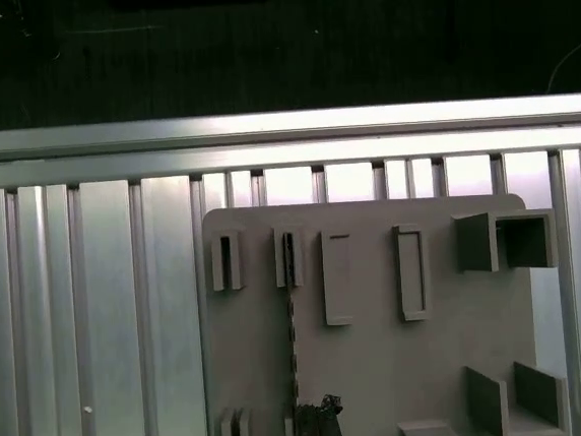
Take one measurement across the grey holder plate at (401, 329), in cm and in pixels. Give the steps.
Physical span ≈ 21.0 cm
Edge pixels: (205, 356), (534, 340)
Apparent span = √((534 − 205)² + (356 − 340)²) = 329 px
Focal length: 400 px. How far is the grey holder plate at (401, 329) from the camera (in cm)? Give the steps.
Depth = focal length × physical span ÷ apparent span = 400 × 21.0 ÷ 329 = 25.5 cm
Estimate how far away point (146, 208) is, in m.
0.258
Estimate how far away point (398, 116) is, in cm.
26.3
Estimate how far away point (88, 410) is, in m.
0.254
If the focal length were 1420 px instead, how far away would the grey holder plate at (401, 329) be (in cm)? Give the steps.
Depth = focal length × physical span ÷ apparent span = 1420 × 21.0 ÷ 329 = 90.6 cm
